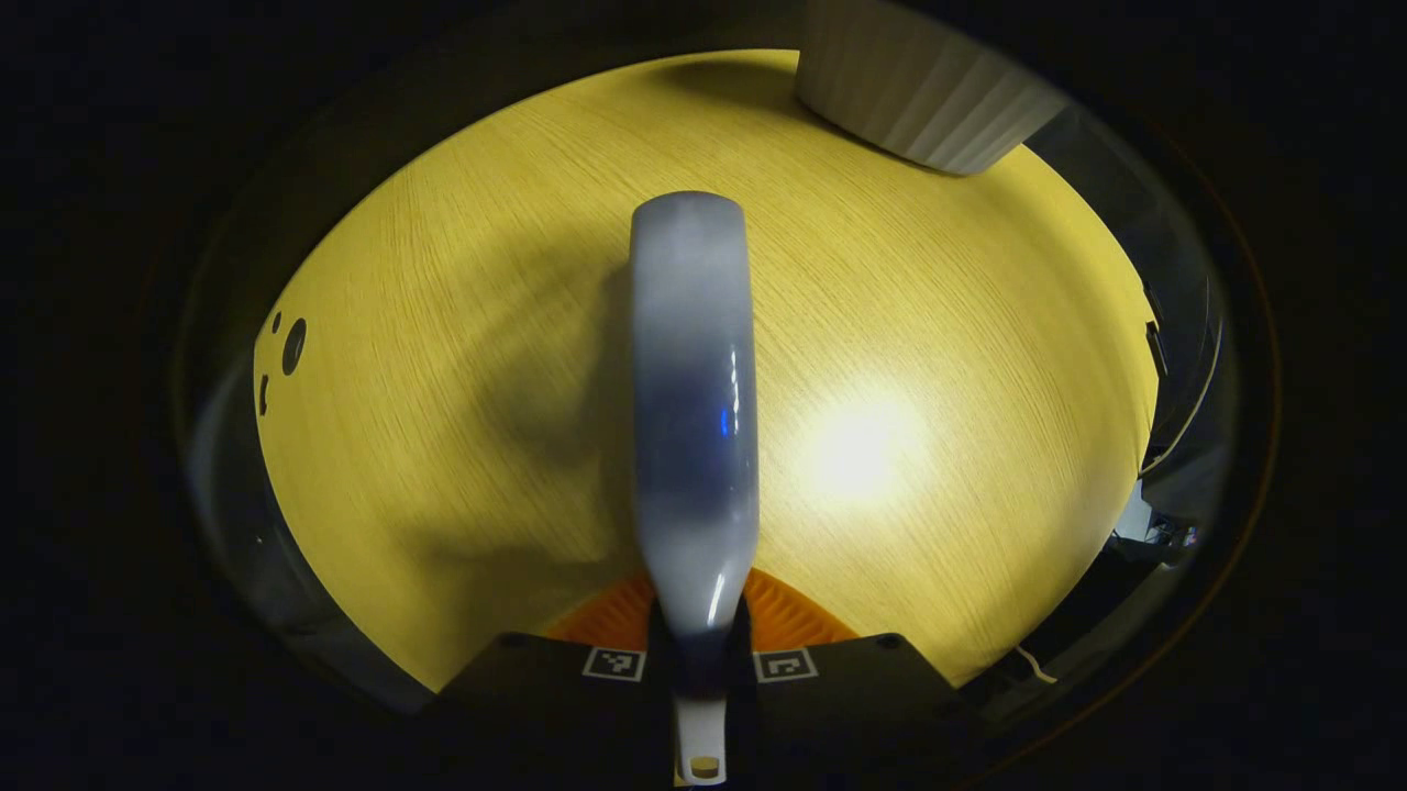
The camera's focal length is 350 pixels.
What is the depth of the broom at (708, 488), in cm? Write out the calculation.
True span ≈ 3.6 cm
Endpoints: (633, 490), (758, 488)
Apparent span = √((758 − 633)² + (490 − 488)²) = 125 px
Depth = focal length × true span / apparent span = 350 × 3.6 / 125 = 10.1 cm
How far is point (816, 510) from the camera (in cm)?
13.5
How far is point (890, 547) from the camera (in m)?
0.135
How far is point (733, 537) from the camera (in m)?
0.091
